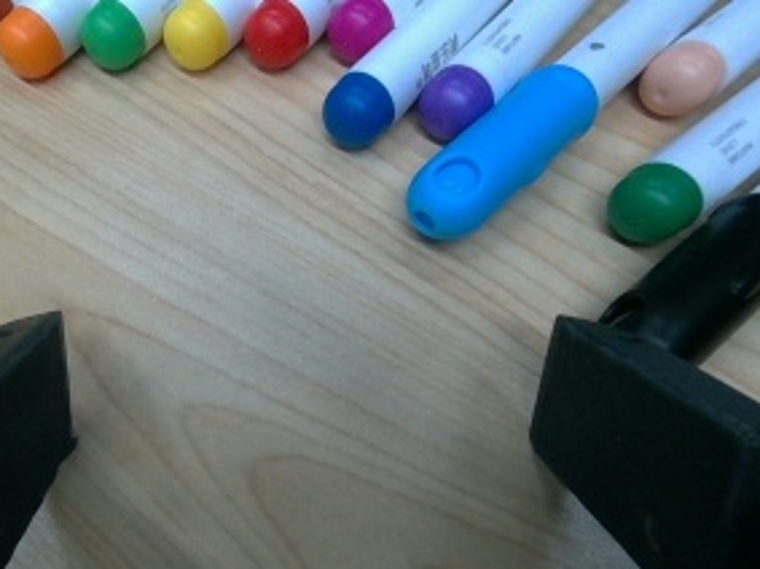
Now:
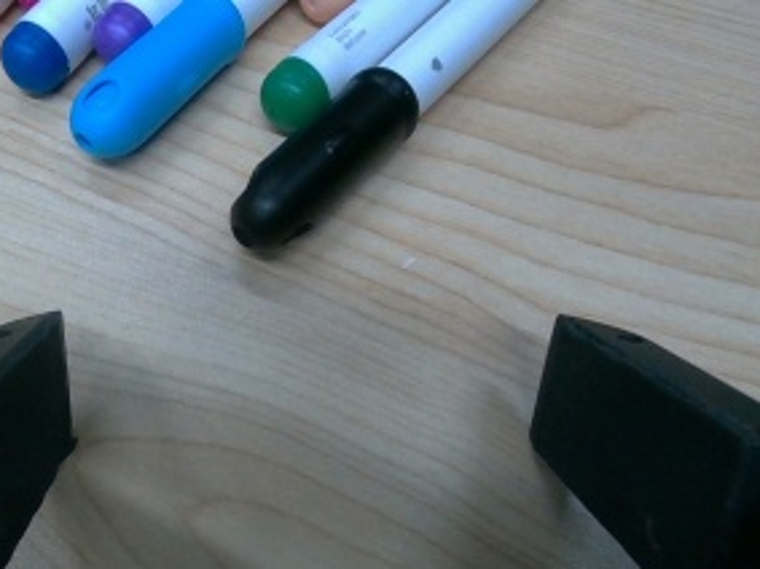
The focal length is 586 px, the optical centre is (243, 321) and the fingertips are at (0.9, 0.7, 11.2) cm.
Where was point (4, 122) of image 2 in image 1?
[309, 171]
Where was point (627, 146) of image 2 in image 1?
out of view
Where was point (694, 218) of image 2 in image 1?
out of view
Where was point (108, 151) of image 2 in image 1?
[447, 234]
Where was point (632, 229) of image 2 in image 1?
out of view
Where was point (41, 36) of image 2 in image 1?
[376, 90]
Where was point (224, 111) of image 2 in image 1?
[550, 201]
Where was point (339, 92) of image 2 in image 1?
[716, 210]
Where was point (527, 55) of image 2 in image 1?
out of view
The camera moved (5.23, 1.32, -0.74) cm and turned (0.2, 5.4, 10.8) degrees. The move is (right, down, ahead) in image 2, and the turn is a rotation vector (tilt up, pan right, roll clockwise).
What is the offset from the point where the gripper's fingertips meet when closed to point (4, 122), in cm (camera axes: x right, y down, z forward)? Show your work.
In image 1: (309, 171)
Lens distortion: small
With the camera's turn undone = (309, 171) rotated by (-0.2, -5.4, -10.8) degrees = (225, 169)
Parallax in x = 225 - 4 = 221 px
Pixels from centre = 225 - 243 = -18 px
Depth = (focal length · move right - pixels from centre · move ahead) / parallax = (586 · 5.23 - (-18) · (-0.74)) / 221 = (3064.78 - 13.32) / 221 = 3051.46 / 221 = 13.8 cm
Right of the camera = (x - centre x) · depth / focal length = (4 - 243) · 13.8 / 586 = -5.6 cm
Down from the camera = (y - centre y) · depth / focal length = (122 - 321) · 13.8 / 586 = -4.7 cm
From the fingertips = (right, down, depth) - fingertips = (-5.6, -4.7, 13.8) - (0.9, 0.7, 11.2) = (-6.5, -5.4, 2.6) cm
Between the fingers? no
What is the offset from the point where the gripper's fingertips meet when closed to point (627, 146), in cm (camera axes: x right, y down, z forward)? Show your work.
In image 1: out of view, so can't triangulate
Depth ≈ 13.1 cm
Right of the camera = (x - centre x) · depth / focal length = (627 - 243) · 13.1 / 586 = 8.6 cm
Down from the camera = (y - centre y) · depth / focal length = (146 - 321) · 13.1 / 586 = -3.9 cm
From the fingertips = (right, down, depth) - fingertips = (8.6, -3.9, 13.1) - (0.9, 0.7, 11.2) = (7.7, -4.6, 1.9) cm
Between the fingers? no
